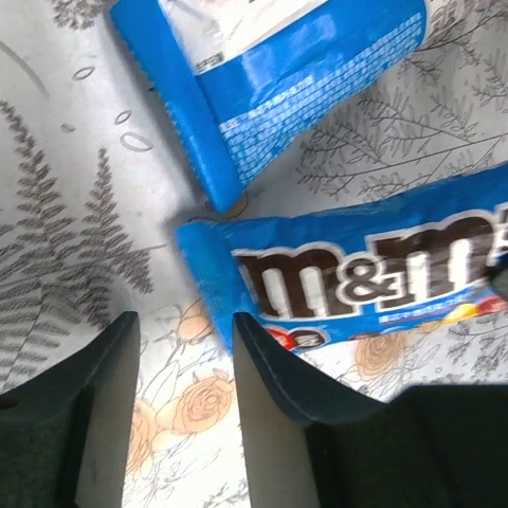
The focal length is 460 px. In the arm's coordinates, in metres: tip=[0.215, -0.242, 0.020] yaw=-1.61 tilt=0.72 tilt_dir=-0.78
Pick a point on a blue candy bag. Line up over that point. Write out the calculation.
Blue candy bag: pixel (364, 270)
Where the gripper would land: (171, 303)
Offset right in the picture ≈ 0.036 m
Offset up in the picture ≈ 0.022 m
Picture right, in the arm's axes = (cos(yaw), sin(yaw)) = (cos(-1.61), sin(-1.61)) = (-0.039, -0.999)
Picture up, in the arm's axes = (-sin(yaw), cos(yaw)) = (0.999, -0.039)
Move = offset right × picture right + offset up × picture up = 0.036 × (-0.039, -0.999) + 0.022 × (0.999, -0.039) = (0.021, -0.037) m
New position = tip + move = (0.215, -0.242) + (0.021, -0.037) = (0.236, -0.279) m
Distance to move = √(0.021² + (-0.037)²) = 0.043 m
Lined up before the move (within 0.02 m)? 0.043 ≥ 0.02, so no
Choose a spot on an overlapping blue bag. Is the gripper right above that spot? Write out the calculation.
Overlapping blue bag: pixel (252, 64)
Where the gripper would land: (171, 303)
Offset right in the picture ≈ 0.016 m
Offset up in the picture ≈ 0.077 m
Picture right, in the arm's axes = (cos(yaw), sin(yaw)) = (cos(-1.61), sin(-1.61)) = (-0.039, -0.999)
Picture up, in the arm's axes = (-sin(yaw), cos(yaw)) = (0.999, -0.039)
Move = offset right × picture right + offset up × picture up = 0.016 × (-0.039, -0.999) + 0.077 × (0.999, -0.039) = (0.076, -0.019) m
New position = tip + move = (0.215, -0.242) + (0.076, -0.019) = (0.291, -0.261) m
Distance to move = √(0.076² + (-0.019)²) = 0.078 m
Lined up (within 0.02 m)? 0.078 ≥ 0.02, so no
